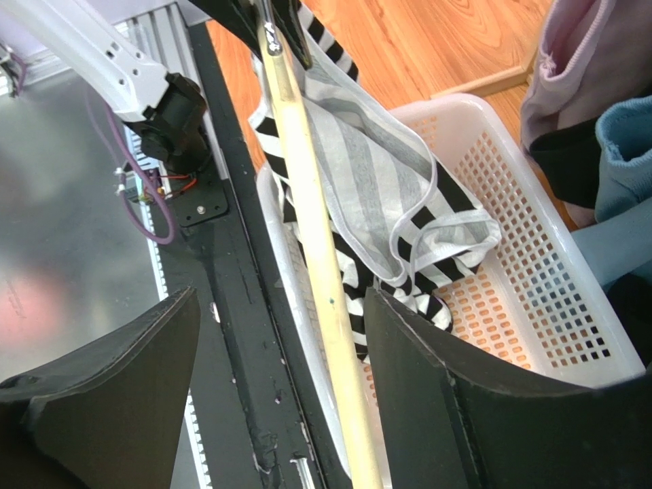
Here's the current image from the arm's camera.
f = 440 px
From where this photo was taken, how far away is point <110, 341>? Use a full sentence.
Answer: The distance from the camera to point <110, 341> comes out to 9.0 centimeters.
Between point <257, 311> and point <17, 288>, how far is it? Tell me briefly.
Answer: Point <17, 288> and point <257, 311> sit about 34.1 centimeters from each other.
How much larger is the depth of point <202, 331> than that of point <586, 267>? Use a full sentence.
Answer: Subtracting the depth of point <586, 267> from that of point <202, 331> gives 10.6 centimeters.
